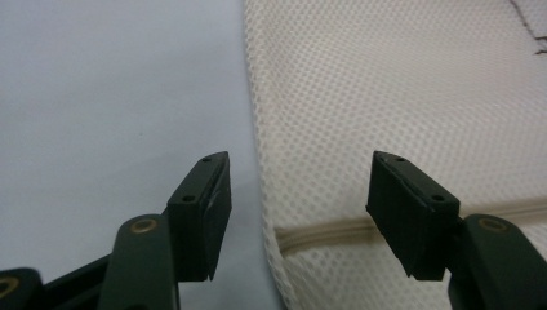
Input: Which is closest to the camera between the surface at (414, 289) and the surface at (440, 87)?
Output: the surface at (414, 289)
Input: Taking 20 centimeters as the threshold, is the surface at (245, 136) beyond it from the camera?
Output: no
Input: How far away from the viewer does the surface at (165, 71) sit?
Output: 17.3 centimeters
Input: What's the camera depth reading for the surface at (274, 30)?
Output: 19.3 centimeters
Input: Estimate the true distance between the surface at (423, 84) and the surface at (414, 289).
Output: 13.2 centimeters
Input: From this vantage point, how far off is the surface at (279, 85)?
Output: 17.8 centimeters
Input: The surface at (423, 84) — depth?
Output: 18.9 centimeters
